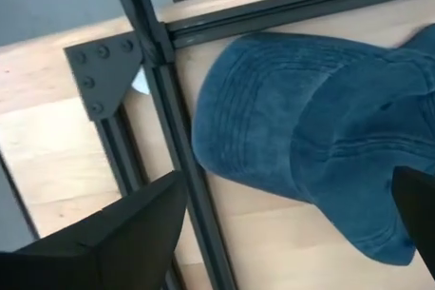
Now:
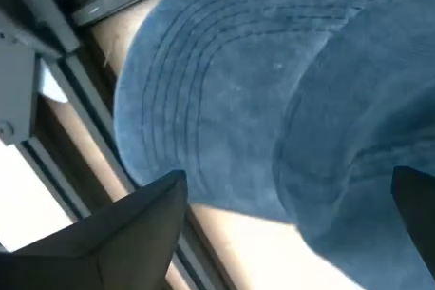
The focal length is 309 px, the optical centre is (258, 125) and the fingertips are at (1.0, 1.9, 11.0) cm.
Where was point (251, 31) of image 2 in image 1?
[287, 67]
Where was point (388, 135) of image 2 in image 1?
[353, 134]
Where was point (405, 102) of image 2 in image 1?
[362, 116]
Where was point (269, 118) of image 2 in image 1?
[293, 114]
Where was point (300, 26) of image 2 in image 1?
[314, 68]
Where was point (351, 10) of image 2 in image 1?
[340, 64]
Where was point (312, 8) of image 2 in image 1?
[320, 60]
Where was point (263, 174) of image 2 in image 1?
[284, 147]
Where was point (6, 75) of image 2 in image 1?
[113, 71]
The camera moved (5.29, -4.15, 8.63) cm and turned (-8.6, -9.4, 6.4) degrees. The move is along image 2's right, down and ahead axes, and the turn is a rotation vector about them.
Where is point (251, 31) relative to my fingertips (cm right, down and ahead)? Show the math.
Match in image 1: (287, 67)
Lens distortion: small
Corrected for the turn = (287, 67) rotated by (8.6, 9.4, -6.4) degrees = (332, 9)
Shift in x = 332 - 251 = 81 px
Pixels from centre = 332 - 258 = 74 px
Depth = (focal length * move right - pixels from centre * move ahead) / shift = (309 * 5.29 - 74 * 8.63) / 81 = (1634.61 - 638.62) / 81 = 995.99 / 81 = 12.3 cm
Right of the camera = (x - centre x) * depth / focal length = (251 - 258) * 12.3 / 309 = -0.3 cm
Down from the camera = (y - centre y) * depth / focal length = (31 - 125) * 12.3 / 309 = -3.7 cm
Offset = (right, down, depth) - fingertips = (-0.3, -3.7, 12.3) - (1.0, 1.9, 11.0) = (-1.3, -5.6, 1.3) cm
Between the fingers? no
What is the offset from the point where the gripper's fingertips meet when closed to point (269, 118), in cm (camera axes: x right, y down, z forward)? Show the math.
Match in image 1: (293, 114)
Lens distortion: small
Corrected for the turn = (293, 114) rotated by (8.6, 9.4, -6.4) degrees = (343, 59)
Shift in x = 343 - 269 = 74 px
Pixels from centre = 343 - 258 = 85 px
Depth = (focal length * move right - pixels from centre * move ahead) / shift = (309 * 5.29 - 85 * 8.63) / 74 = (1634.61 - 733.55) / 74 = 901.06 / 74 = 12.2 cm
Right of the camera = (x - centre x) * depth / focal length = (269 - 258) * 12.2 / 309 = 0.4 cm
Down from the camera = (y - centre y) * depth / focal length = (118 - 125) * 12.2 / 309 = -0.3 cm
Offset = (right, down, depth) - fingertips = (0.4, -0.3, 12.2) - (1.0, 1.9, 11.0) = (-0.6, -2.2, 1.2) cm
Between the fingers? no
